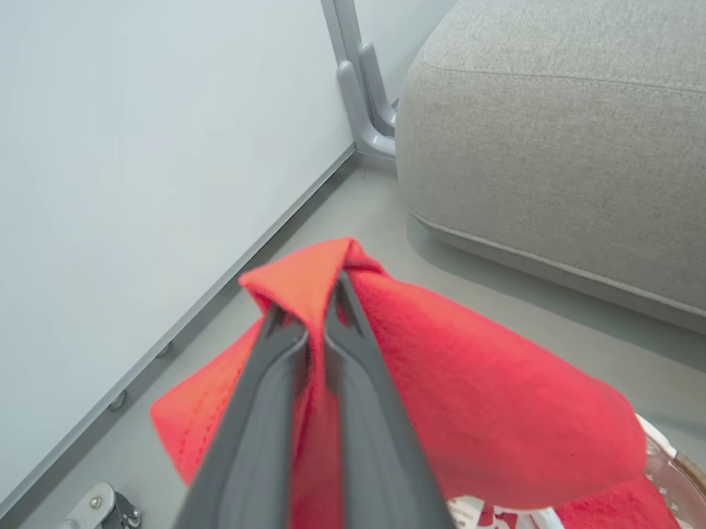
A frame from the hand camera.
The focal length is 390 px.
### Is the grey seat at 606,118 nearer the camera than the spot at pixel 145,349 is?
Yes

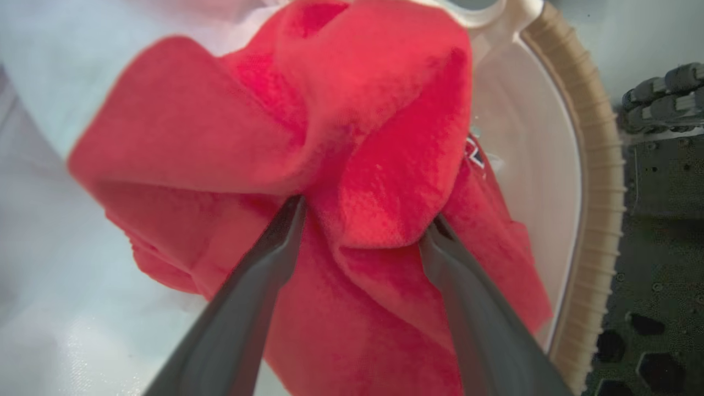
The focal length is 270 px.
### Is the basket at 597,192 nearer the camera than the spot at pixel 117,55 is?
Yes

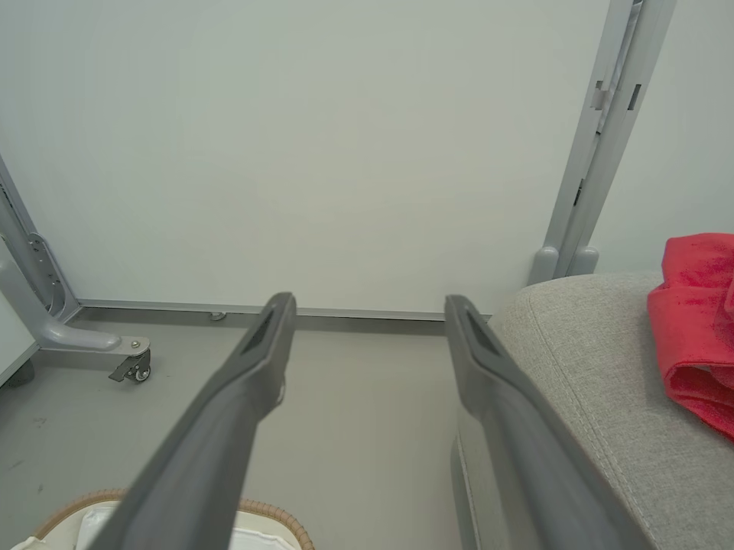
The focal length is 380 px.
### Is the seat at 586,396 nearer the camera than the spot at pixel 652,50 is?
Yes

